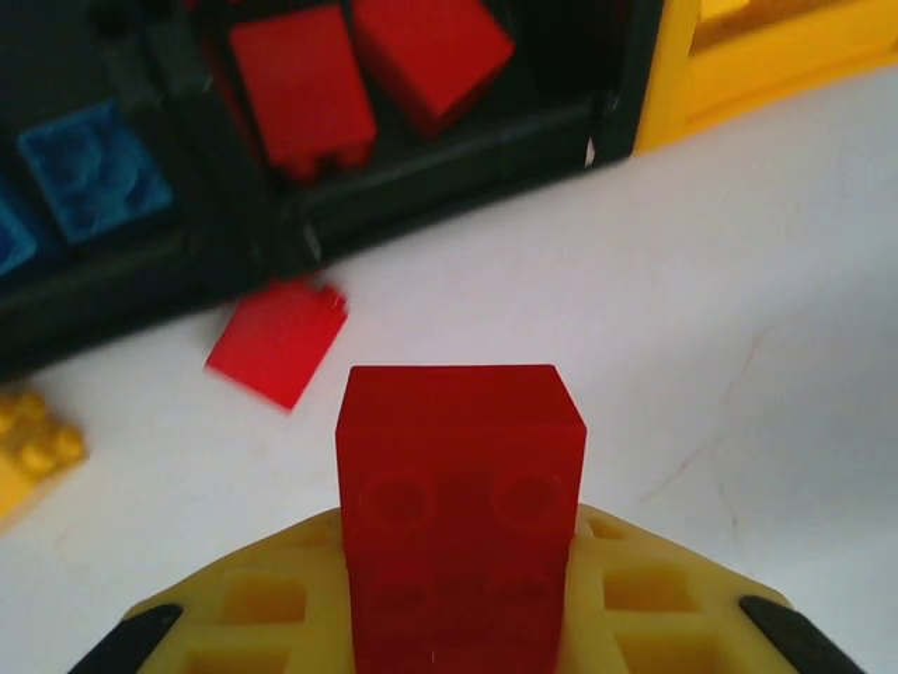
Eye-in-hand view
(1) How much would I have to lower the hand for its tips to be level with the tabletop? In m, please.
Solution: 0.109
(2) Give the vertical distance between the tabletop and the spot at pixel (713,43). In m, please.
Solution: 0.043
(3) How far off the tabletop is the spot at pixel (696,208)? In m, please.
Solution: 0.000
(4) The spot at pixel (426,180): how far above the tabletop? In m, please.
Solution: 0.040
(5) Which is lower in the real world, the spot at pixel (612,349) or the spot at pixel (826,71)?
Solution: spot at pixel (612,349)
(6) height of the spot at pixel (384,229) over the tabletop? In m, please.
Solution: 0.032
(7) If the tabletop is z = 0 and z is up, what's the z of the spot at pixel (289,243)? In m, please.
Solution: 0.042
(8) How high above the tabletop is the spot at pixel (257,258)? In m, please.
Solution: 0.041
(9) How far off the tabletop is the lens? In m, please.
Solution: 0.199
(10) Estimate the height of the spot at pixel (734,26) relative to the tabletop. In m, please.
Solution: 0.039
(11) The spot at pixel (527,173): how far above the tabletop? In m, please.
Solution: 0.033
